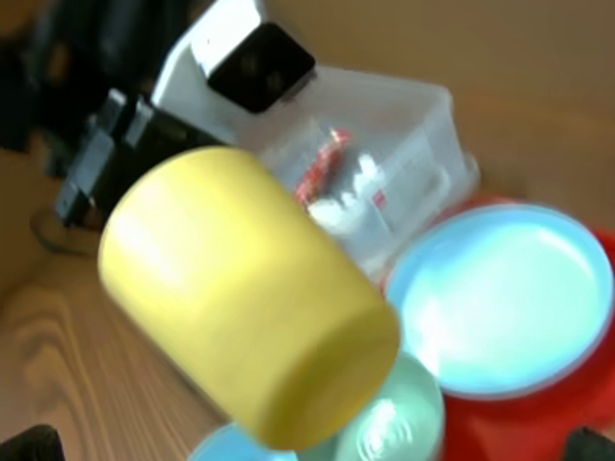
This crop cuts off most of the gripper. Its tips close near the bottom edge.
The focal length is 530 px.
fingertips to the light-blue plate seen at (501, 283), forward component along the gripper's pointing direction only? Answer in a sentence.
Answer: In the gripper's forward direction, the gap from the tips to the light-blue plate seen at (501, 283) measures 33.4cm.
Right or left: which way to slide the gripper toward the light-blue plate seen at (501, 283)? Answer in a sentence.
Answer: The light-blue plate seen at (501, 283) is positioned to the gripper's right.
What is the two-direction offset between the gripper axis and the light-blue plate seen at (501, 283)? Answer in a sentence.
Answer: Aligning the claw with the light-blue plate seen at (501, 283) in gripper coordinates takes 16.0cm right and 13.7cm down.
